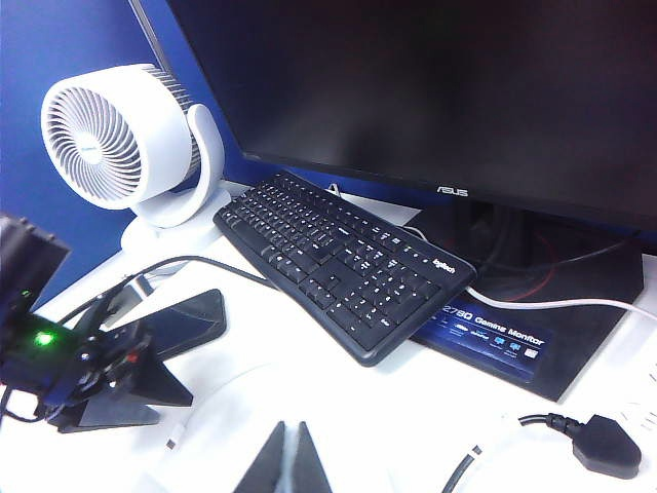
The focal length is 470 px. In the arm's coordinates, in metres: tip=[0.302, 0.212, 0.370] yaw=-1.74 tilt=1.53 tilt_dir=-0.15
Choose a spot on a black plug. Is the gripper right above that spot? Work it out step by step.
Black plug: at (605, 444)
Spot straight below the gripper: below the image
Offset right in the image ≈ 0.126 m
Offset up in the image ≈ 0.129 m
Image right, in the arm's axes = (cos(yaw), sin(yaw)) = (cos(-1.74), sin(-1.74)) = (-0.168, -0.986)
Image up, in the arm's axes = (-sin(yaw), cos(yaw)) = (0.986, -0.168)
Move = offset right · image right + offset up · image up = 0.126 · (-0.168, -0.986) + 0.129 · (0.986, -0.168) = (0.106, -0.146) m
Target = tip + move = (0.302, 0.212) + (0.106, -0.146) = (0.408, 0.066) m
Length of the move = √(0.106² + (-0.146)²) = 0.180 m
Lined up (within 0.02 m)? 0.180 ≥ 0.02, so no
